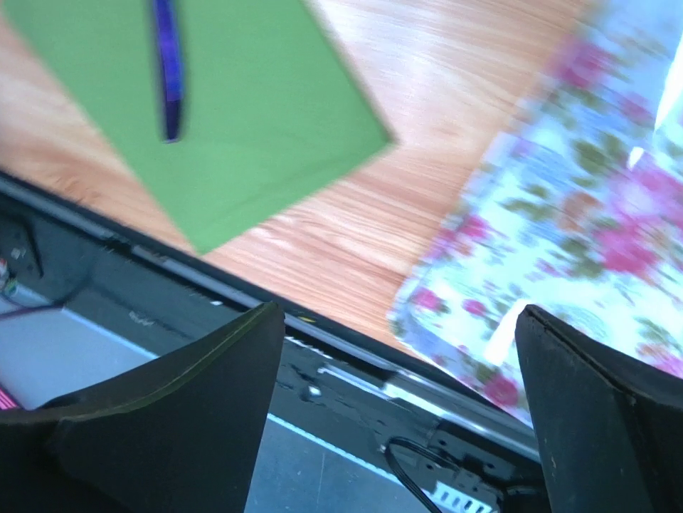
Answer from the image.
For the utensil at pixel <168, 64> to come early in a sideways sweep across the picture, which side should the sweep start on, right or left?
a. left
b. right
a
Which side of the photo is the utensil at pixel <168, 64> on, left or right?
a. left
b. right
a
